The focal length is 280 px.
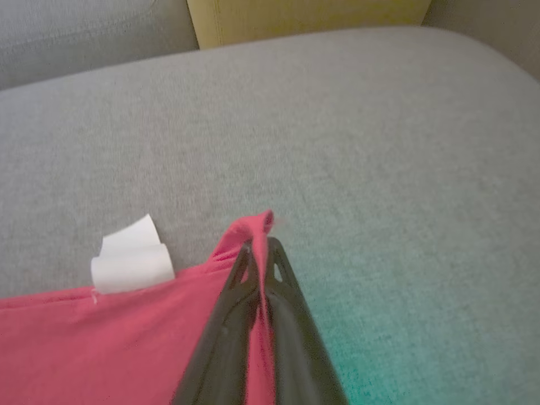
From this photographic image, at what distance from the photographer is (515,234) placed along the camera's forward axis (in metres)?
0.148

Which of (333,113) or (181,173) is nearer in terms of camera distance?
(181,173)

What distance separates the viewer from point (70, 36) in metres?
0.334

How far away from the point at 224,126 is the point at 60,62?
1.006ft

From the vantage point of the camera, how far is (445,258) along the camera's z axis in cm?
13.8

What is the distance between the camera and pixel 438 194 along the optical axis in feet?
0.519

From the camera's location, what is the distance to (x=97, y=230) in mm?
136

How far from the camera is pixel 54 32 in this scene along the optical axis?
0.329m

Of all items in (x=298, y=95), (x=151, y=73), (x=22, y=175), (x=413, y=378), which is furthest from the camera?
(x=151, y=73)

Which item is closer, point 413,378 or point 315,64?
point 413,378

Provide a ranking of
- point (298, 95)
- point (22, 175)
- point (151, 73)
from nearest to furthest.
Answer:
1. point (22, 175)
2. point (298, 95)
3. point (151, 73)

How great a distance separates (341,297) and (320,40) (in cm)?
23.6

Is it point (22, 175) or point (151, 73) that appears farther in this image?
point (151, 73)

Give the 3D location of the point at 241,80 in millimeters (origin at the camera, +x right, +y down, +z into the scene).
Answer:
(-22, -92, 216)

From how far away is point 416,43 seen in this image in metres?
0.266

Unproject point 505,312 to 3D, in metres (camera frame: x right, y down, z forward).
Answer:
(0.109, 0.051, 0.125)

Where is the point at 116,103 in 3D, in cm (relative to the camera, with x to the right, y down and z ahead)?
(-11.0, -7.1, 19.8)

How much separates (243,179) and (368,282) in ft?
0.277

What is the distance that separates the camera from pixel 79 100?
20.3cm

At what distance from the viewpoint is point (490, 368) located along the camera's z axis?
4.44 inches

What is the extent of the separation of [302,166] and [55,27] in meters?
0.375

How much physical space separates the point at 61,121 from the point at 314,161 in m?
0.174

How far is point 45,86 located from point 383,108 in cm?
26.3
